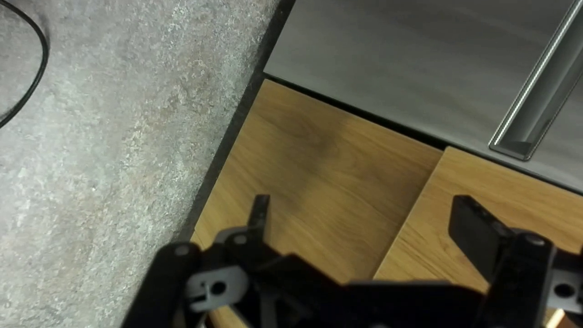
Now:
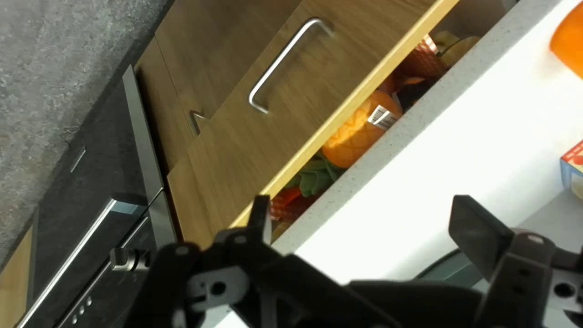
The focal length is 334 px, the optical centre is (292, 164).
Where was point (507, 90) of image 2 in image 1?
out of view
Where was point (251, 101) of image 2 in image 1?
out of view
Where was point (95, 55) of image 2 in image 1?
[137, 260]
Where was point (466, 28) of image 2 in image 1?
hidden
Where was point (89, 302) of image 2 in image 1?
out of view
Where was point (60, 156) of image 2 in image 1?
out of view
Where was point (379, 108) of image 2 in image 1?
out of view
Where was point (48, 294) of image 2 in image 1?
out of view
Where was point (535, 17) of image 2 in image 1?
out of view
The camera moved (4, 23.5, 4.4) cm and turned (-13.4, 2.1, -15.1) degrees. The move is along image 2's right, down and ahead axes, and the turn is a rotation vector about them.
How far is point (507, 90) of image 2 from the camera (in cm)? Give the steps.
Same point in image 1: out of view, so can't triangulate
Estimated depth ≈ 30.5 cm
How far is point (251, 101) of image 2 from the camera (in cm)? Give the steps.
Same point in image 1: out of view, so can't triangulate
Estimated depth ≈ 33.1 cm
